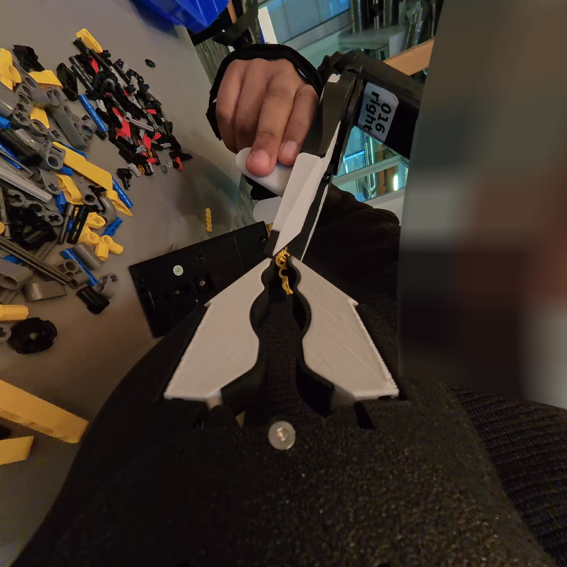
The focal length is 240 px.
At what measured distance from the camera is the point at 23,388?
103mm

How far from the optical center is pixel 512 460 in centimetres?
18.0

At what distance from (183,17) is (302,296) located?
1.650 feet

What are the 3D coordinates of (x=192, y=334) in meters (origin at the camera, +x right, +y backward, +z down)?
(-0.031, -0.082, 0.018)

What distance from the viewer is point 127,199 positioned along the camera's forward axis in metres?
0.185

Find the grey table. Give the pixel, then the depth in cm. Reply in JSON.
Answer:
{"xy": [184, 128], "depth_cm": 33.5}

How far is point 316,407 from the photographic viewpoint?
76 mm

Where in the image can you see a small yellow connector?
(283, 276)

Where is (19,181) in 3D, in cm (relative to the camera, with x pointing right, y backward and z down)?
(-12.7, -11.5, -4.9)

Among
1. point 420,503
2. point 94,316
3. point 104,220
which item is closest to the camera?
point 420,503

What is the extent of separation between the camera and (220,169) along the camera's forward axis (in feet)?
1.440

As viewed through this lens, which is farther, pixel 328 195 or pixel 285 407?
pixel 328 195

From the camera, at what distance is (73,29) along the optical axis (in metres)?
0.189

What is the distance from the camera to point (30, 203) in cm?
11.9

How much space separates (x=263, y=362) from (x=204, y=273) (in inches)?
4.27

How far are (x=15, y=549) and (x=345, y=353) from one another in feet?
0.469

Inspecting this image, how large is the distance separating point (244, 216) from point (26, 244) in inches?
114.27

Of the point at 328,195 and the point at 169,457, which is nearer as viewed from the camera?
the point at 169,457

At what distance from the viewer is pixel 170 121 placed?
0.292 m
